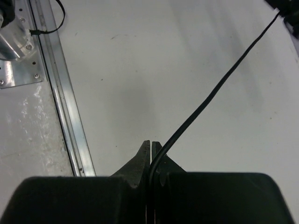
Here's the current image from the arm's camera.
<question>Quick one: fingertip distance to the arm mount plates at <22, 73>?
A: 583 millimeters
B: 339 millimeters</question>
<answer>B</answer>
